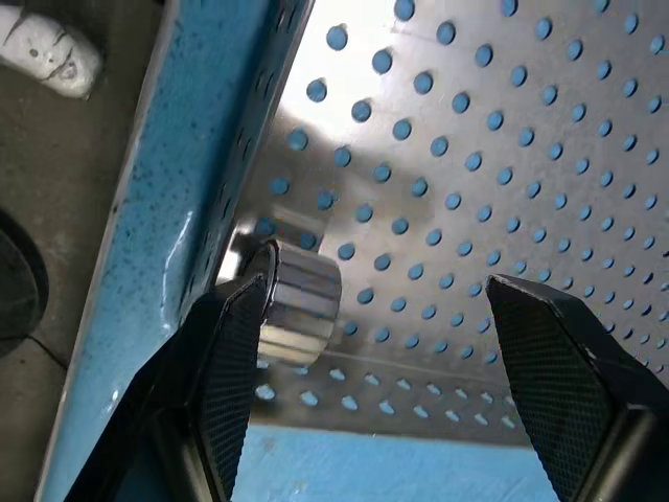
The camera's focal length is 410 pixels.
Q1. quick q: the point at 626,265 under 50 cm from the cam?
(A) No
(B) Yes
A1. (B) Yes

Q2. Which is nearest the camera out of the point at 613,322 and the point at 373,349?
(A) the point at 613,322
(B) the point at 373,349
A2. (B) the point at 373,349

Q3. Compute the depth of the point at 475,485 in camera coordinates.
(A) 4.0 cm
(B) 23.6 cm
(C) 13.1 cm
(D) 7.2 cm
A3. (B) 23.6 cm

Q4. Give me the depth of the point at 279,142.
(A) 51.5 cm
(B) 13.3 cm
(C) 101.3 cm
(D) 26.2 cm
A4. (B) 13.3 cm

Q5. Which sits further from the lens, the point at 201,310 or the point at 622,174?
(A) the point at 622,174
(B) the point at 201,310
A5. (A) the point at 622,174

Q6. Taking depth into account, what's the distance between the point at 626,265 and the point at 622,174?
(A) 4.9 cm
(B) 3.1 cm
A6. (A) 4.9 cm

